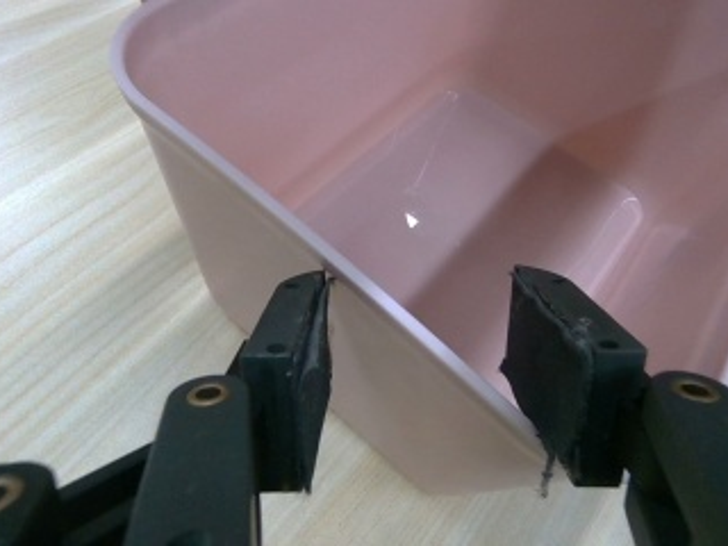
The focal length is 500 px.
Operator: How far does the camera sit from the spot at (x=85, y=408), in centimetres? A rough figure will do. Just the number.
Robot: 20
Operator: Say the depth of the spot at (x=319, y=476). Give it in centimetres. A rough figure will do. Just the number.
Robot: 19
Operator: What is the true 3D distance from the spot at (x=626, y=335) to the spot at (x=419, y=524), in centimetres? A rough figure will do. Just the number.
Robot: 15
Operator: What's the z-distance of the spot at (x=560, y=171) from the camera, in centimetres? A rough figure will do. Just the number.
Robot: 28
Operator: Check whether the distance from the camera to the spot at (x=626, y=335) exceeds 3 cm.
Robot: Yes
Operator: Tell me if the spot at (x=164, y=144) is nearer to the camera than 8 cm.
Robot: No
